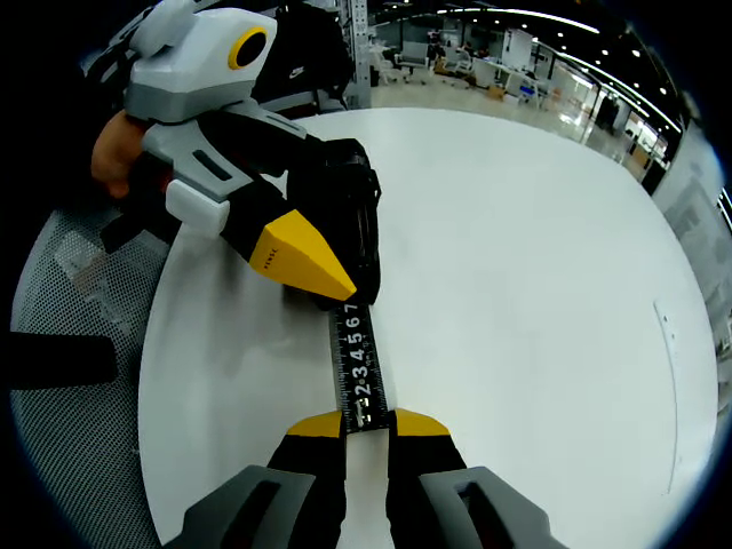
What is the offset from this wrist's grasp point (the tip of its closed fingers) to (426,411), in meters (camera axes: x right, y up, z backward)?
(0.029, -0.007, -0.001)

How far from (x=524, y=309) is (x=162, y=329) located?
29.7 centimetres

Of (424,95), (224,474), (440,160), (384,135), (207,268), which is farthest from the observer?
(424,95)

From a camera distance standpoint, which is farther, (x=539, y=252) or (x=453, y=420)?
(x=539, y=252)

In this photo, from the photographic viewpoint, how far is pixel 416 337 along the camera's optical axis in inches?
5.82

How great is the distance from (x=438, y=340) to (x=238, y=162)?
0.162 meters

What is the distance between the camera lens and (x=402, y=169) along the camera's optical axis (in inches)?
9.07

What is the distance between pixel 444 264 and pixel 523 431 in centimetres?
13.2

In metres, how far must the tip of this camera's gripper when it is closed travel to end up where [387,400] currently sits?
0.008

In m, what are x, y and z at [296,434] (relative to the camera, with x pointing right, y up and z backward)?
(-0.027, -0.054, -0.077)

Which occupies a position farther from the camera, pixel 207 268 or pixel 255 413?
pixel 207 268

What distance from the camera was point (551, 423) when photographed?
11.2 centimetres

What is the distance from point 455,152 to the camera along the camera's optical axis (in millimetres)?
252

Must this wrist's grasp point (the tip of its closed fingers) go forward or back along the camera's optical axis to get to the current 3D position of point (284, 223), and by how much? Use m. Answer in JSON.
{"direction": "back", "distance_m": 0.020}

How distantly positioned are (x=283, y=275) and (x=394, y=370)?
3.27 inches

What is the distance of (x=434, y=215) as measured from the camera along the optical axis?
197mm

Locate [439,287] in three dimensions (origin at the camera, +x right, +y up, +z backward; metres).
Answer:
(0.049, 0.003, -0.164)

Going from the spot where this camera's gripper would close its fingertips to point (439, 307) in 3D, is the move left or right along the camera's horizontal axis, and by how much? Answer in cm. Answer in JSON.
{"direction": "right", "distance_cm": 4.3}

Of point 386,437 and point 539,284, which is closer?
point 386,437

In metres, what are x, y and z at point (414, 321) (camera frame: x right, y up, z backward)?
(0.029, -0.019, -0.153)

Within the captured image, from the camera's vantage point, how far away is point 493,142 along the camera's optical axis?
0.903 ft

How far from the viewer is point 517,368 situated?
0.133 m

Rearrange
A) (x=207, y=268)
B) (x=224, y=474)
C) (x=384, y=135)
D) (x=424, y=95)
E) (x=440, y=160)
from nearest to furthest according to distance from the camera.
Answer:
1. (x=224, y=474)
2. (x=207, y=268)
3. (x=440, y=160)
4. (x=384, y=135)
5. (x=424, y=95)

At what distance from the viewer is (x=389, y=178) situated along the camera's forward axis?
0.730 feet

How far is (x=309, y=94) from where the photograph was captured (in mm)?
715

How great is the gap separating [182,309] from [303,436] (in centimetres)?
16.7

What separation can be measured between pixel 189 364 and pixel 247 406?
0.206ft
